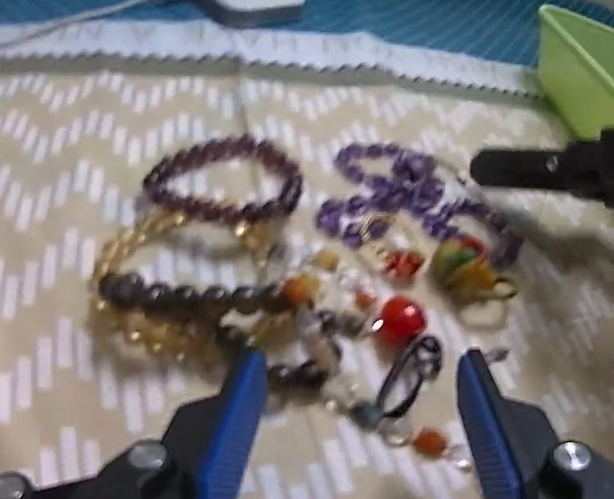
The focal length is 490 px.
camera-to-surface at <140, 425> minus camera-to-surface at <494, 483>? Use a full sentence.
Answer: From the camera, the surface at <140, 425> is more distant than the surface at <494, 483> by 44 mm.
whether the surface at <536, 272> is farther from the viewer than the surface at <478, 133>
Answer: No
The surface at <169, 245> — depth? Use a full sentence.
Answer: The distance from the camera to the surface at <169, 245> comes out to 163 mm.
